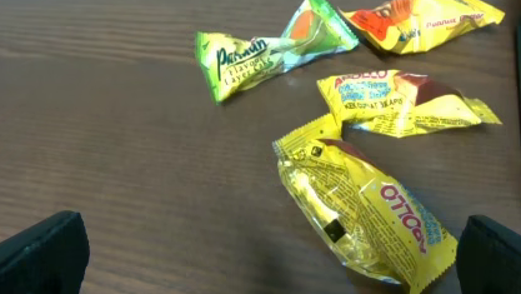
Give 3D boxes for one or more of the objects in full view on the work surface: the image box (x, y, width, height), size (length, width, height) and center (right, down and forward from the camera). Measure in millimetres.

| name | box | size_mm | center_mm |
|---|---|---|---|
| yellow candy wrapper | [317, 70, 184, 68] | [110, 34, 27] | [95, -26, 269] |

